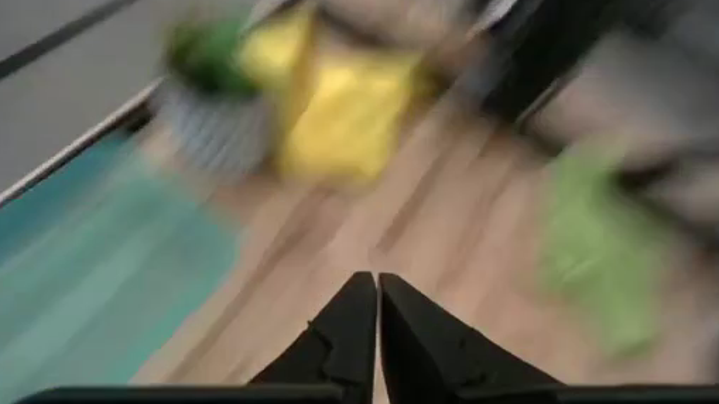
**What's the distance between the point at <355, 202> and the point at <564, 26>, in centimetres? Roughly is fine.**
roughly 31 centimetres

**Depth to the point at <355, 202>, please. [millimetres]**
roughly 561 millimetres

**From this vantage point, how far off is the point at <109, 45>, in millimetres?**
roughly 1767 millimetres

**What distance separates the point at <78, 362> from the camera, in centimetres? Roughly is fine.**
roughly 40 centimetres

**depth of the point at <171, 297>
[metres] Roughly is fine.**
roughly 0.45 metres

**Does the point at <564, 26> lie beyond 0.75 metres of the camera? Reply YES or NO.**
NO

